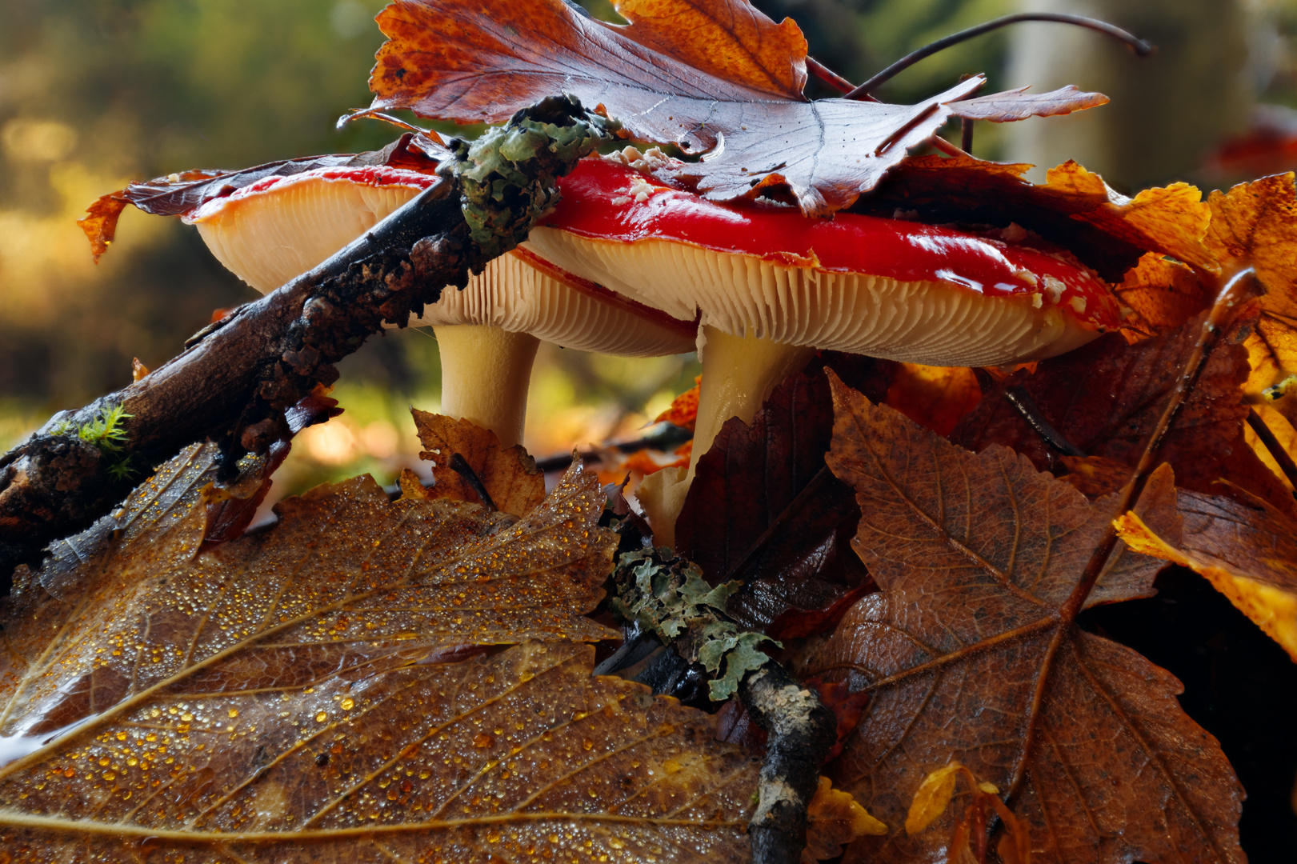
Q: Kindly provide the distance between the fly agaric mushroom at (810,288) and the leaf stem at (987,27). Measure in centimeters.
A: 7.8 cm
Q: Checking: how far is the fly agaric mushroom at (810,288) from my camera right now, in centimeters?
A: 15.3 cm
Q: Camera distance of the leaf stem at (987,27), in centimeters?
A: 19.0 cm
